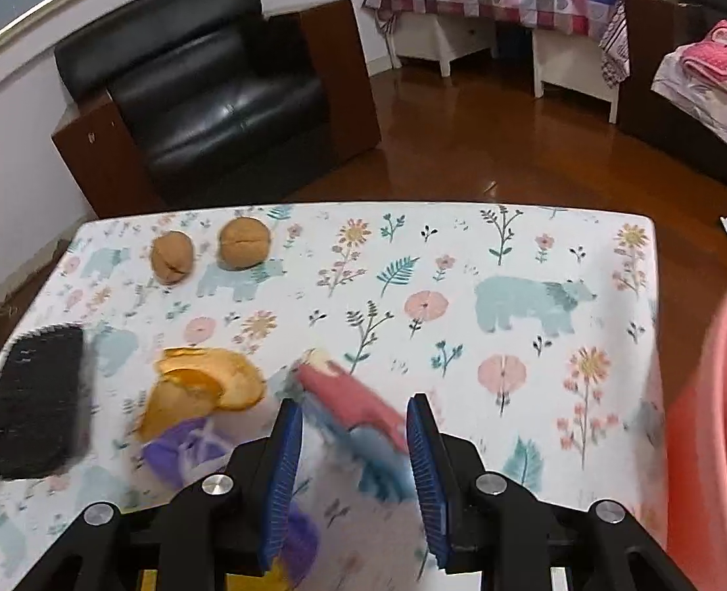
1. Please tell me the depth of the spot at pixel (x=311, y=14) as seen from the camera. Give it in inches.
approx. 35.8 inches
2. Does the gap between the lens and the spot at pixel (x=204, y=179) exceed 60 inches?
no
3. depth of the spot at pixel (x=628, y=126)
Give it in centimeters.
approx. 113.4 centimeters
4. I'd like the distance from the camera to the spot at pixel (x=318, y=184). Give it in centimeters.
approx. 126.8 centimeters
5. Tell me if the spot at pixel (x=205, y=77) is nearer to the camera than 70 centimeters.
no
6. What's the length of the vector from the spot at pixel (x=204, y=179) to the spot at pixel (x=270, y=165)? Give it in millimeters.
approx. 204 millimeters
